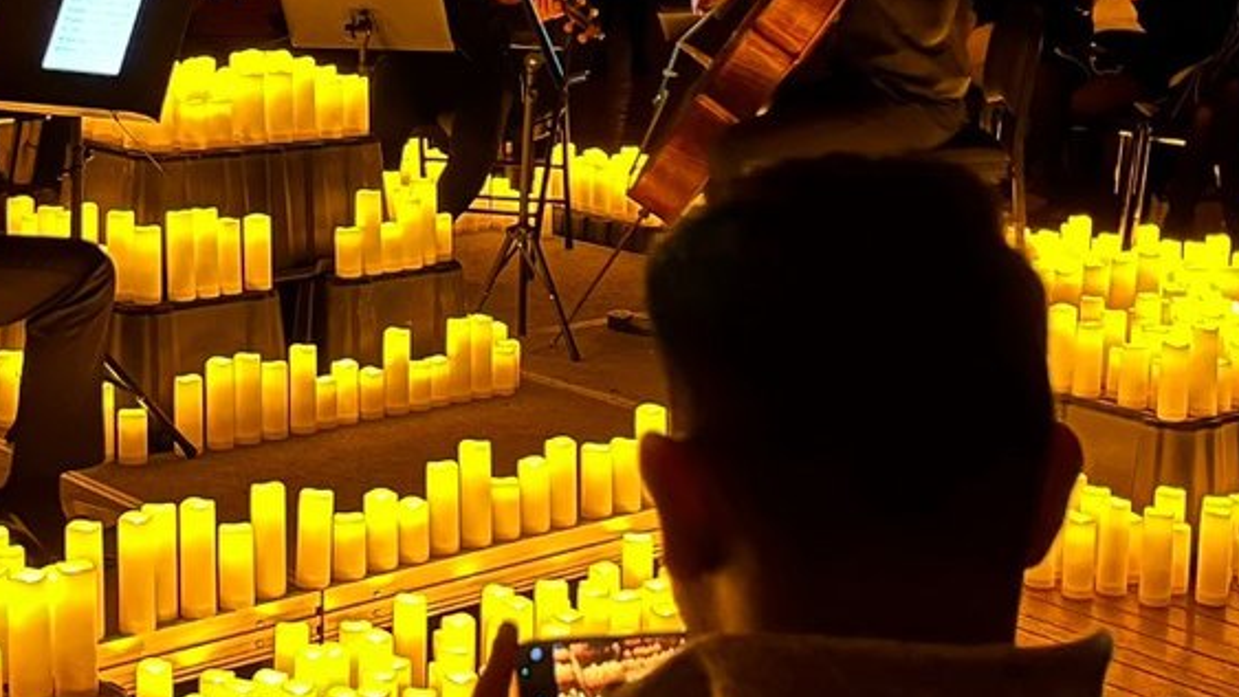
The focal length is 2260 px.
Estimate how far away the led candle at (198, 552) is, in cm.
348.0
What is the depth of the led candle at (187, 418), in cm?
466.8
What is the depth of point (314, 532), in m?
3.64
